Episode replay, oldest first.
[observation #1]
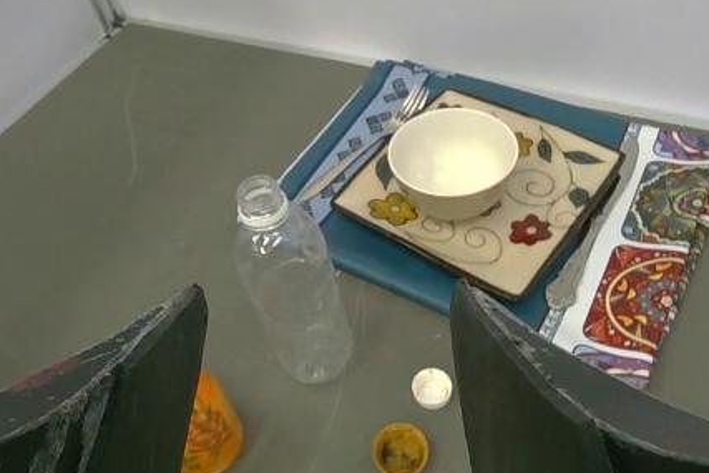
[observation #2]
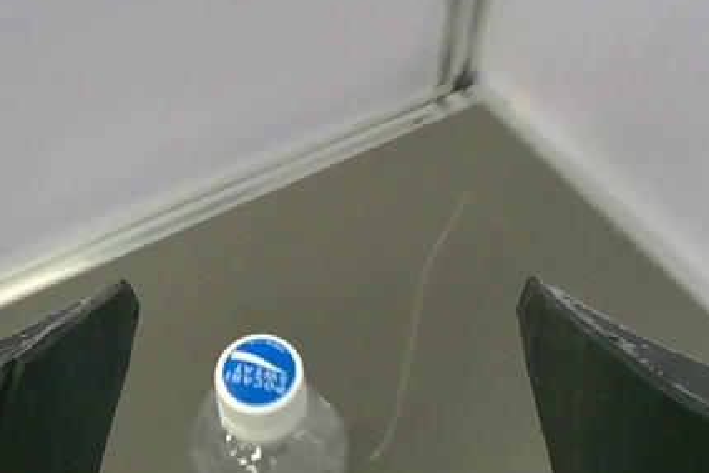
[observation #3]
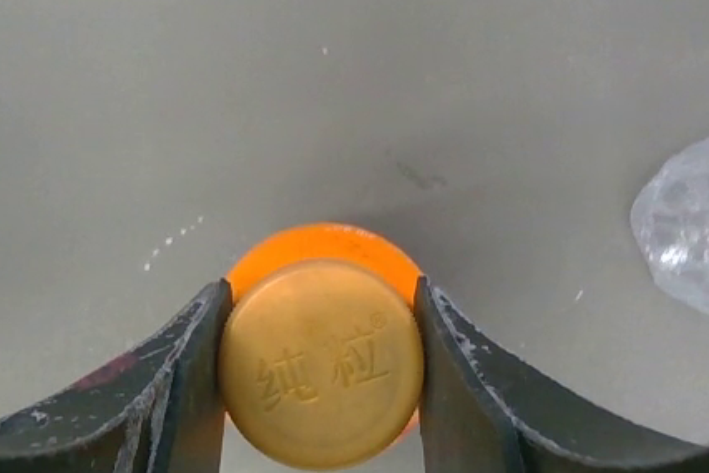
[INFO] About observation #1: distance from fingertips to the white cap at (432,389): 389 millimetres.
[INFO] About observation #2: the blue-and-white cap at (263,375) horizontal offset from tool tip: 23 millimetres left.
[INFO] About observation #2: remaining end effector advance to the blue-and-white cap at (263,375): 16 millimetres.
